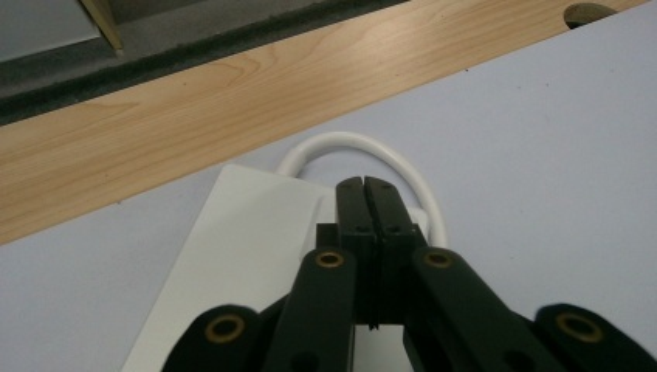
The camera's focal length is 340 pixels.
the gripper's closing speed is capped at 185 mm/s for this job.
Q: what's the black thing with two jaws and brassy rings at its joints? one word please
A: gripper
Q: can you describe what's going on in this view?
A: a black gripper with its jaws closed is reaching over a flat white object with a curved white tube or cord beside it. they're on a pale surface, with a strip of light wood along its far side. past the wood you can see a darker area that looks like the floor.
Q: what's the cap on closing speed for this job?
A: the closing speed is capped at 185 mm/s.
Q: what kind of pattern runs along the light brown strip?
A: wood grain
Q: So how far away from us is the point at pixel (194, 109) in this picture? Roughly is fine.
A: approx. 21 centimeters
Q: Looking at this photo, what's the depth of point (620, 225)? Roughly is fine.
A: approx. 15 centimeters
